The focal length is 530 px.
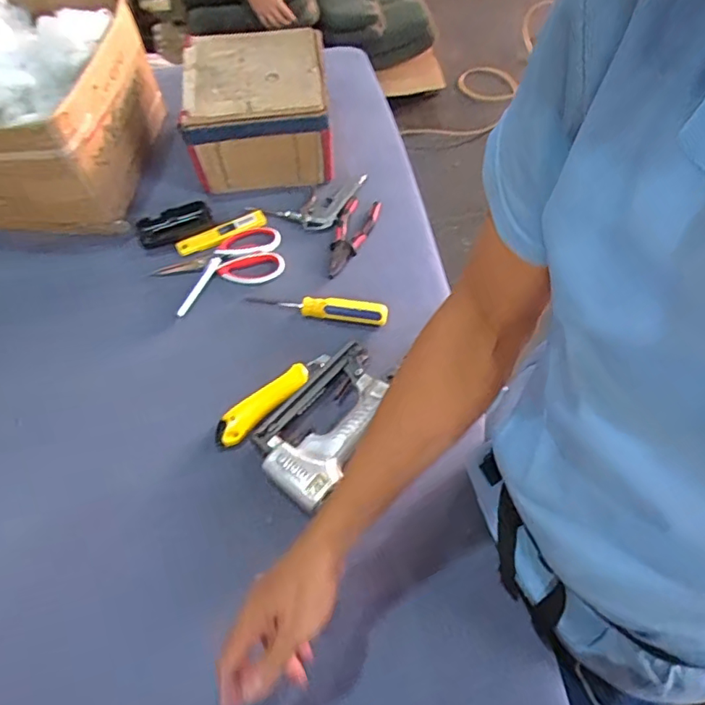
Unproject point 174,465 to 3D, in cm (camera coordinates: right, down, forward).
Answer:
(-22.0, 14.0, 65.6)

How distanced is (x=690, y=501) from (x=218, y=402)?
0.549 metres

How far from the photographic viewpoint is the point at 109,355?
0.696 m

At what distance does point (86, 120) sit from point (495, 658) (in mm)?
820

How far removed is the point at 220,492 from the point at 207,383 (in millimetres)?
153

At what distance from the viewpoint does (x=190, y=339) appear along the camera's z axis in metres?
0.717

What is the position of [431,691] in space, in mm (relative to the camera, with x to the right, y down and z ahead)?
(76, 327, 513)

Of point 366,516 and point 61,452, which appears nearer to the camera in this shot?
point 366,516

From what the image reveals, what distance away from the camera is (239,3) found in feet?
5.910

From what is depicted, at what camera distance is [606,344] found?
0.279 metres

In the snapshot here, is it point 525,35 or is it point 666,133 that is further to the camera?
point 525,35

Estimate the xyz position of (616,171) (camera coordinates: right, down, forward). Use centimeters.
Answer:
(11.9, -8.2, 23.9)

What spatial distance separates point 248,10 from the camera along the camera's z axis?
5.982 ft

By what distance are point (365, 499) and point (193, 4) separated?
79.57 inches

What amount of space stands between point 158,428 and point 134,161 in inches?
16.65

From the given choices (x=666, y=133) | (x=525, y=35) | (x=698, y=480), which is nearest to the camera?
(x=666, y=133)

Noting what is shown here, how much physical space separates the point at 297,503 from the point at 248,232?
420 mm

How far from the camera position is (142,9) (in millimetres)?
2135

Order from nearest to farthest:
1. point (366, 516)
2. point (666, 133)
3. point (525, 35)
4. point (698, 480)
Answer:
point (666, 133)
point (698, 480)
point (366, 516)
point (525, 35)

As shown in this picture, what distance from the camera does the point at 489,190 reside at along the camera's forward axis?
1.128 ft

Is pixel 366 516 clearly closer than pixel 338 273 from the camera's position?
Yes

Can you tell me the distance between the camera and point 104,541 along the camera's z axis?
2.005ft

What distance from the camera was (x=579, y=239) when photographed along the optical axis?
26.9 cm
